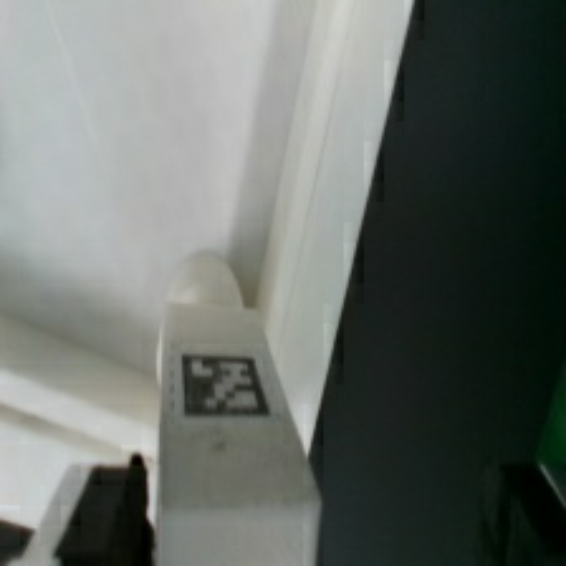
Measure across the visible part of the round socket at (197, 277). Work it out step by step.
Actual size ≈ 2.4 cm
Edges: (176, 276), (236, 280)
Size in the image = √((236 − 176)² + (280 − 276)²) = 60 px
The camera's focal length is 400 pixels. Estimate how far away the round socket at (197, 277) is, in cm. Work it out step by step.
Depth = focal length × actual size ÷ size in the image = 400 × 2.4 ÷ 60 = 16.0 cm
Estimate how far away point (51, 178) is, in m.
0.15
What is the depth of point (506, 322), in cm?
21.0
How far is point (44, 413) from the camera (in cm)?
13.4
